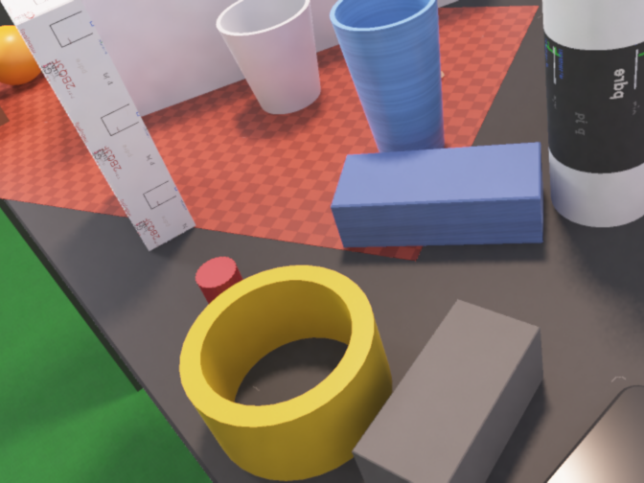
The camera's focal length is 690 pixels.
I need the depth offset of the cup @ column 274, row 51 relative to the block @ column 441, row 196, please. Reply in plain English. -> Seen from the camera, the cup @ column 274, row 51 lies further off than the block @ column 441, row 196 by about 0.133 meters.
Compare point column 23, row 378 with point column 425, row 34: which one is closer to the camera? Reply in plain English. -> For point column 23, row 378 versus point column 425, row 34, closer to the camera is point column 425, row 34.
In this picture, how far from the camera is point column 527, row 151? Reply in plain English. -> The distance between the lens and point column 527, row 151 is 0.407 meters.
